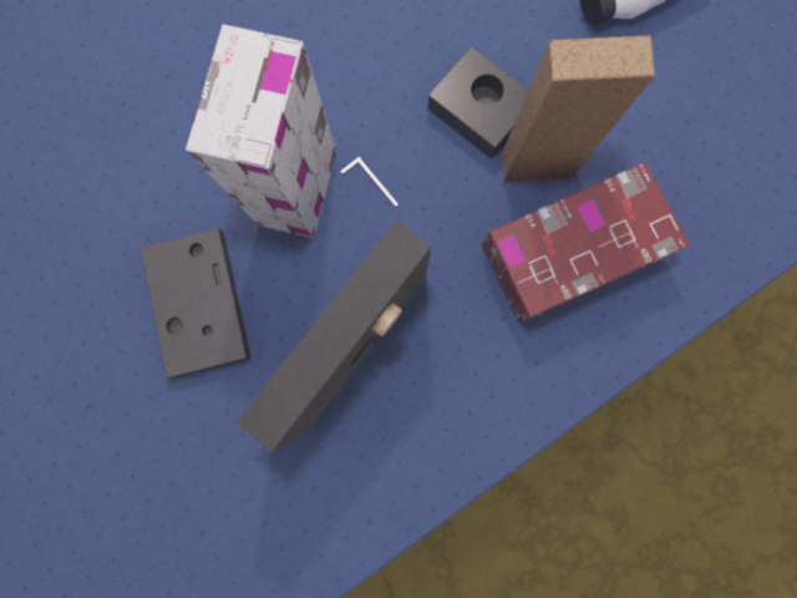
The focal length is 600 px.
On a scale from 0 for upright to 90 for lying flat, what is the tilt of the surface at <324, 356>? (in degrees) 90
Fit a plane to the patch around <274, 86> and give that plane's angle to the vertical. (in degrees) 90
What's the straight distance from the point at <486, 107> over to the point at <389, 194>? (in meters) 0.102
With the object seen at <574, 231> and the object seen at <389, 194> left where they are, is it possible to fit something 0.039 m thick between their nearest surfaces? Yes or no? yes
